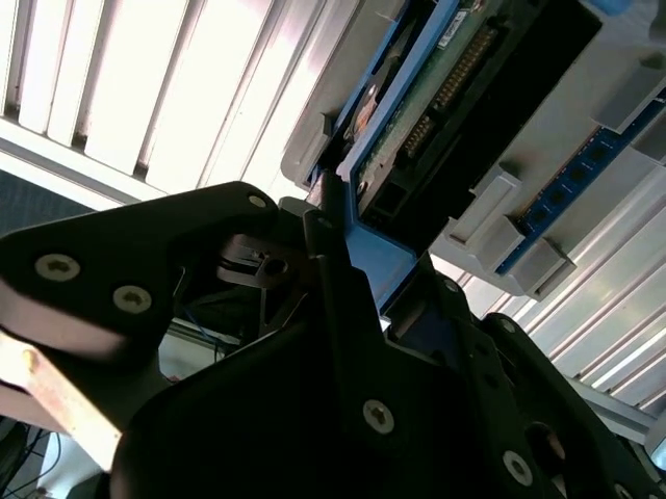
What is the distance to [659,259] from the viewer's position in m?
0.300

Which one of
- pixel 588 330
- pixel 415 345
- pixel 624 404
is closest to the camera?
pixel 415 345

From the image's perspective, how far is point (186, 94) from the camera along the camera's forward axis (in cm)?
24.3

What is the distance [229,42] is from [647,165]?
0.266 metres

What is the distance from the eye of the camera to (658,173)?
0.869 ft

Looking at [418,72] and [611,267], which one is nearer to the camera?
[418,72]

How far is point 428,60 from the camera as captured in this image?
0.119m

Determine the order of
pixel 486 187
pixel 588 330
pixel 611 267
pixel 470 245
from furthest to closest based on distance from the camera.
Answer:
pixel 588 330 > pixel 611 267 > pixel 470 245 > pixel 486 187

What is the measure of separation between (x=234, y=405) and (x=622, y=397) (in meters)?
0.444

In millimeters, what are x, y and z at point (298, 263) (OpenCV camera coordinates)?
(-8, 4, 105)

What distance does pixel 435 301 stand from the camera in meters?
0.111

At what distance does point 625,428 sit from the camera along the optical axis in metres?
0.396

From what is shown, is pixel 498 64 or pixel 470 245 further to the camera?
pixel 470 245

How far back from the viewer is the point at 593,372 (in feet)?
1.191

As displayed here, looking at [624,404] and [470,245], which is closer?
[470,245]

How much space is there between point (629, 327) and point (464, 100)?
0.336 m

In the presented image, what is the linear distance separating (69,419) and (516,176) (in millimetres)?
263

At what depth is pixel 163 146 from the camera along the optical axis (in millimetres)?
260

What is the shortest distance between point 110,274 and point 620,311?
0.374 metres

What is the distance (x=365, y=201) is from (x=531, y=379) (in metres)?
0.063

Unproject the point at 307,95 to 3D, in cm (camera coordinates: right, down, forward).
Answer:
(-1.4, -9.0, 24.3)

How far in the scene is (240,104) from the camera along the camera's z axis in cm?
24.6

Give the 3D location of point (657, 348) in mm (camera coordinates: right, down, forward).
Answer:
(278, 87, 347)
